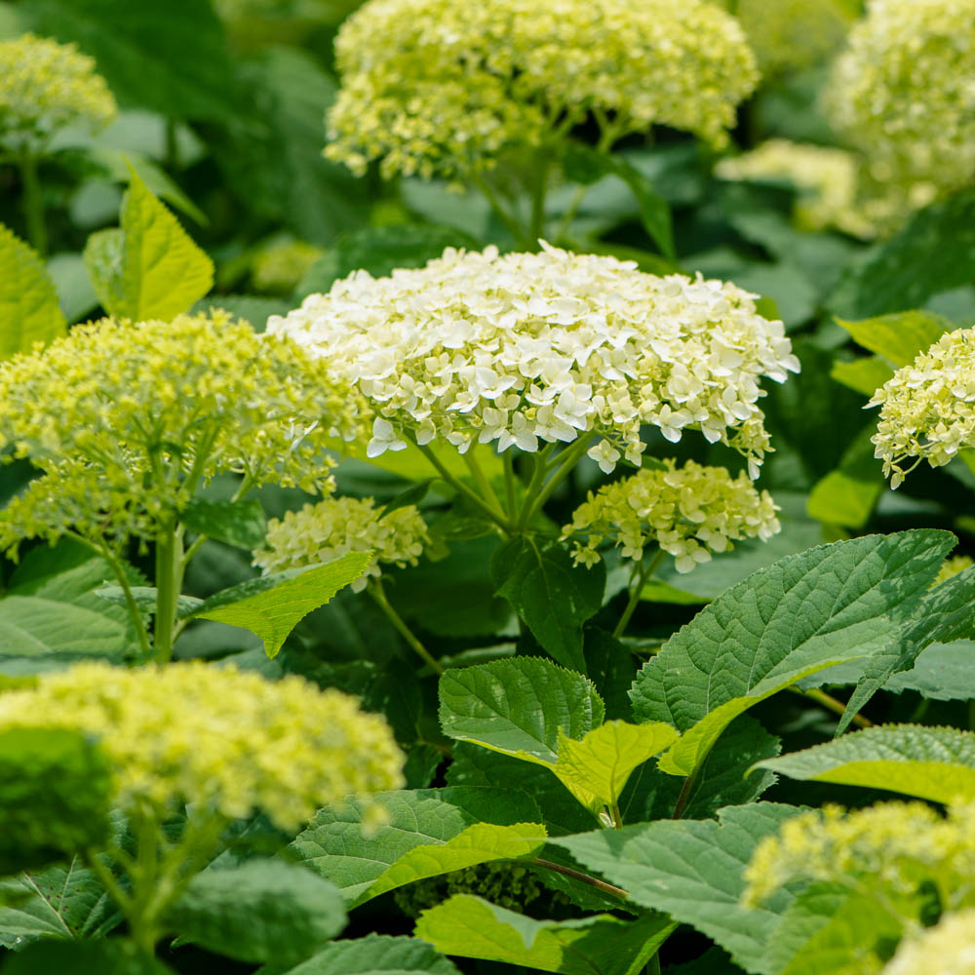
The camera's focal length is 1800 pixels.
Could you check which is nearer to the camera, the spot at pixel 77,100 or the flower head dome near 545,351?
The flower head dome near 545,351.

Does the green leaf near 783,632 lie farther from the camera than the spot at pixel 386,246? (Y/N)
N.

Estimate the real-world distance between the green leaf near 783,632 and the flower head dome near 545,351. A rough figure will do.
10 centimetres.

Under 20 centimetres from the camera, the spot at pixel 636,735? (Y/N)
N.

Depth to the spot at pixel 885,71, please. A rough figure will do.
75 centimetres.

